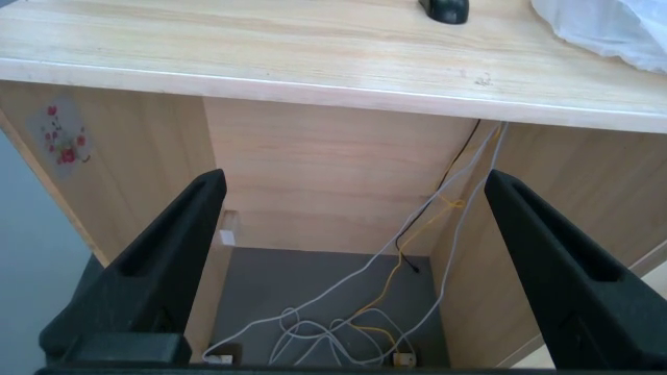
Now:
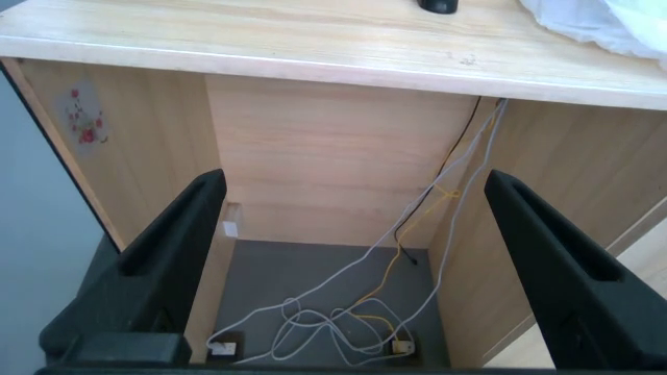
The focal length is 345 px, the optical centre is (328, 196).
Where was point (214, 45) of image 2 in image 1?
[200, 64]
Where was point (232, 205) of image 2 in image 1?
[229, 213]
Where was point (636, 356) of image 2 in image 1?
on the gripper
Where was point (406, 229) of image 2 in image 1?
[409, 238]
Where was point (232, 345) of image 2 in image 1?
[229, 358]
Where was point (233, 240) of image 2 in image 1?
[230, 248]
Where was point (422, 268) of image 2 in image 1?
[424, 276]
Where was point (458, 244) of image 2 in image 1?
[461, 254]
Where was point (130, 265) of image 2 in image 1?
on the gripper
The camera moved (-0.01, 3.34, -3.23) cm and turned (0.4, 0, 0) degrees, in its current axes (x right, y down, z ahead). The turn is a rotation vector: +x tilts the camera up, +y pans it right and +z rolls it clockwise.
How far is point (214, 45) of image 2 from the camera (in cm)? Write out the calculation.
Match in image 1: (200, 64)
Lens distortion: small
With the camera's turn undone = (200, 64) rotated by (-0.4, 0, 0) degrees = (200, 67)
Disparity in y = 67 - 45 = 22 px
Pixels from centre = 67 - 196 = -129 px
Depth = (focal length * move down - pixels from centre * move ahead) / disparity = (345 * 3.34 - (-129) * (-3.23)) / 22 = (1152.3 - 416.67) / 22 = 735.63 / 22 = 33.4 cm
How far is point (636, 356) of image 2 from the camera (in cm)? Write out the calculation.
Match in image 1: it moves with the camera, so can't triangulate
Estimated depth: about 6.7 cm
